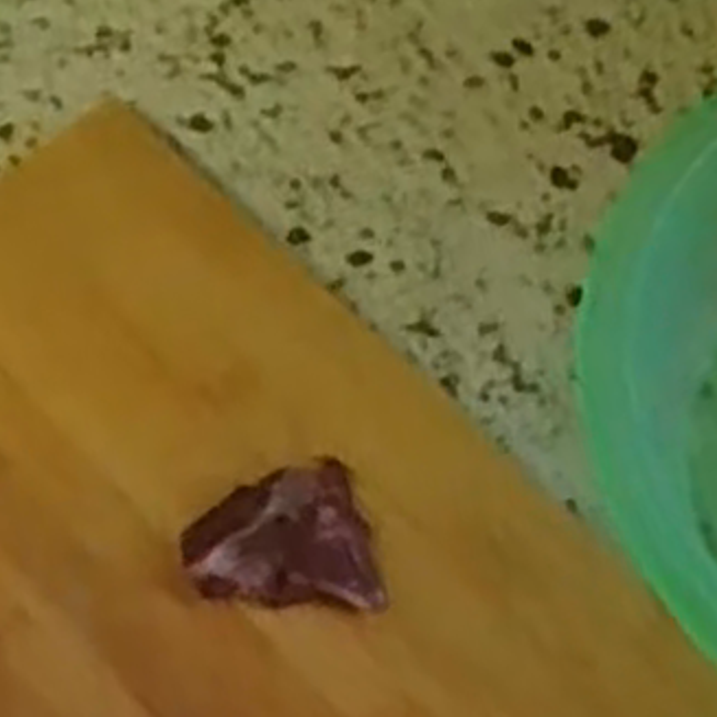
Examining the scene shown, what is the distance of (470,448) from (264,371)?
6.9cm

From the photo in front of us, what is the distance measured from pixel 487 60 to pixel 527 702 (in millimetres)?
233

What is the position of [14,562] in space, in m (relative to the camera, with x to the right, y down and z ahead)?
(-0.100, 0.059, 0.477)

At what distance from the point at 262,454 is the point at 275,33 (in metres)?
0.17

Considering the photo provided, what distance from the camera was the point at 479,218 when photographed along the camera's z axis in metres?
0.56

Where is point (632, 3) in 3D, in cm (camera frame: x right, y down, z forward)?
(9.6, -12.4, 59.4)

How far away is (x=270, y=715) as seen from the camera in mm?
457

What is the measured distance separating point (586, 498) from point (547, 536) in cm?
2.0

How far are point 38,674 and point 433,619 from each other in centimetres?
11.4

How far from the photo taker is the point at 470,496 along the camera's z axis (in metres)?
0.50

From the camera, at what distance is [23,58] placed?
0.58 meters

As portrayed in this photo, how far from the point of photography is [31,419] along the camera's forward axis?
0.49 meters

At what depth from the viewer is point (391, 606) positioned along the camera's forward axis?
47.2 cm

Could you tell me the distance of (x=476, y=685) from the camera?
46.2 cm

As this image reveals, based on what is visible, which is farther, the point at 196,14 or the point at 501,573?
the point at 196,14

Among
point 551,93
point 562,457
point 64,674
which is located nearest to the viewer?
point 64,674

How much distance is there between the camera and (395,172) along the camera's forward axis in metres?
0.56

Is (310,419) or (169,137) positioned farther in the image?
(169,137)

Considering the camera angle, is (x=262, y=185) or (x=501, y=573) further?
(x=262, y=185)

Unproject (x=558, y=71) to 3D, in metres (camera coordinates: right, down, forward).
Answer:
(0.069, -0.099, 0.581)

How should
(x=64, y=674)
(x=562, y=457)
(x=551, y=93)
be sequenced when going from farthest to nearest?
(x=551, y=93), (x=562, y=457), (x=64, y=674)

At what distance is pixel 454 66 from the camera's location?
0.58 m

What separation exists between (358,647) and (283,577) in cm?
2.9
